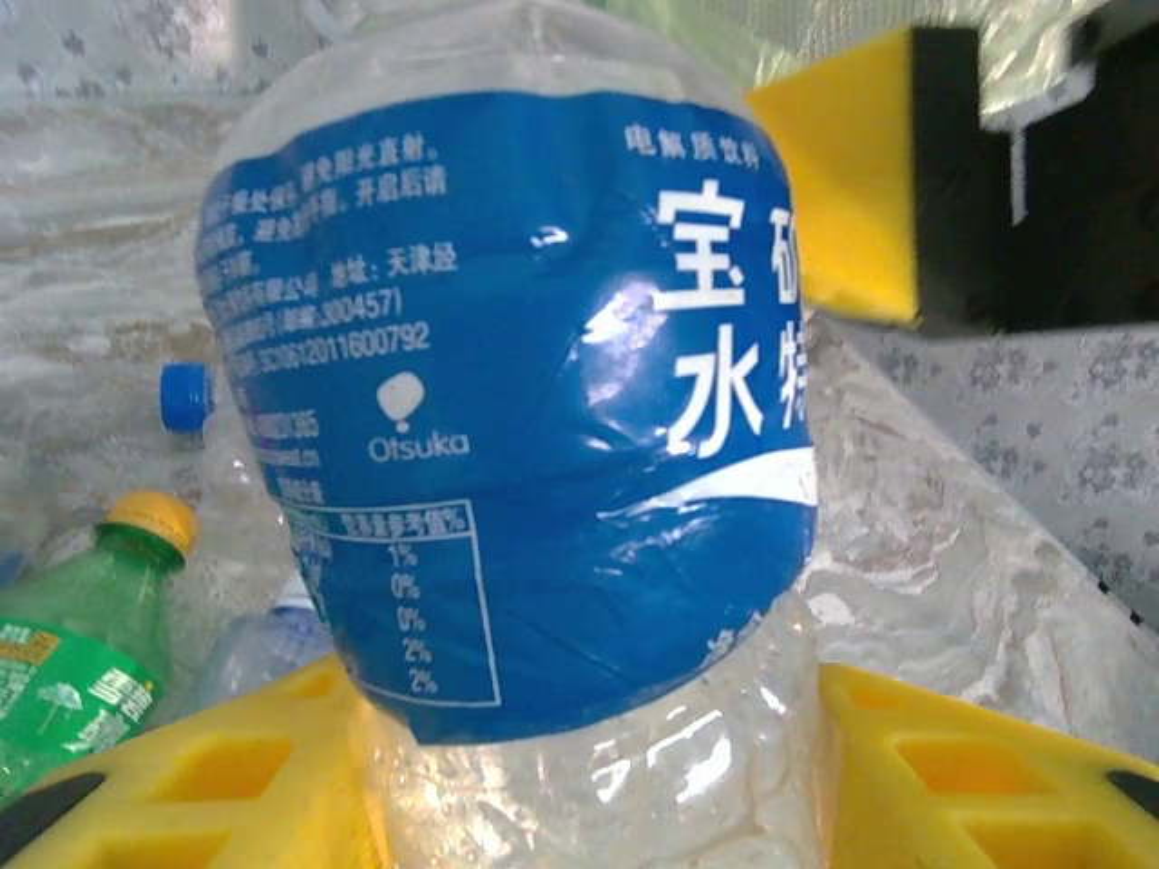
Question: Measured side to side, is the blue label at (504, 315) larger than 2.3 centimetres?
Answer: yep

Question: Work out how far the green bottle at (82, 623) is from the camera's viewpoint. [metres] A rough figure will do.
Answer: In this image, the depth of the green bottle at (82, 623) is roughly 0.21 metres.

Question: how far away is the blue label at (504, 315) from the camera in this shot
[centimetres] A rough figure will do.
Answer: The range from the camera to the blue label at (504, 315) is 5 centimetres.

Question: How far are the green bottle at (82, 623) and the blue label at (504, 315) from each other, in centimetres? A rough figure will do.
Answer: The green bottle at (82, 623) and the blue label at (504, 315) sit about 22 centimetres from each other.

